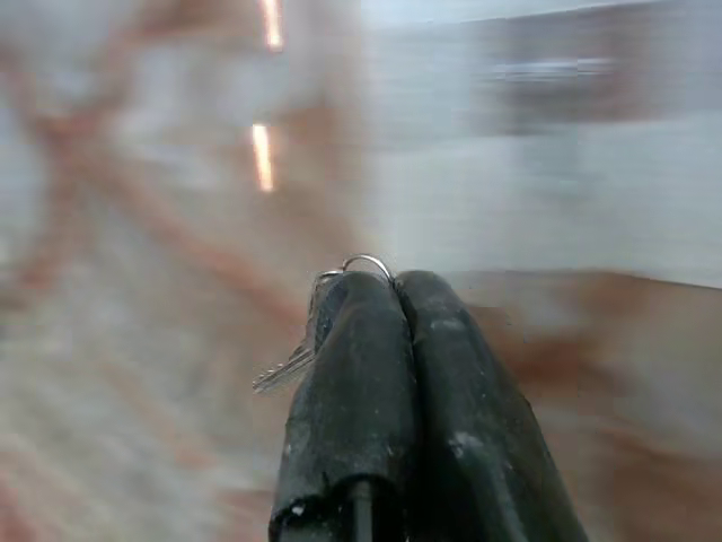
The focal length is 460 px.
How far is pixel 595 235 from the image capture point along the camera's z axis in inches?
3.99

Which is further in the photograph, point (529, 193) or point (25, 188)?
point (25, 188)

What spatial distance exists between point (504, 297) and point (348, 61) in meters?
0.07

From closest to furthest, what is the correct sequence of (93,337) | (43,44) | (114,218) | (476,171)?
(476,171) < (43,44) < (114,218) < (93,337)

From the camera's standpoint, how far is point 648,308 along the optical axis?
0.10 metres

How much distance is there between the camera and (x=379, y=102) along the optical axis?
0.353 feet

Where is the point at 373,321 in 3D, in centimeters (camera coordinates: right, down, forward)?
(0.2, 0.9, 6.6)

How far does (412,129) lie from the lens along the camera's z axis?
107mm

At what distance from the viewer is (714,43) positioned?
8.0 cm

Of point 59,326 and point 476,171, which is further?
point 59,326

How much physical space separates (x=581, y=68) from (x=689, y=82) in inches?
0.75

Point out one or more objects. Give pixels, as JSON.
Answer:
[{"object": "key ring", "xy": [367, 263]}]

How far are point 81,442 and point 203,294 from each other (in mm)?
185

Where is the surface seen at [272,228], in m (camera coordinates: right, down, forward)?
(-0.027, -0.010, 0.138)

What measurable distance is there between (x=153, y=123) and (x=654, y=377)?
156mm

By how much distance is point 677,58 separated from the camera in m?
0.08

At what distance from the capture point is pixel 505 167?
103 mm

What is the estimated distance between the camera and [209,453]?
0.21 m
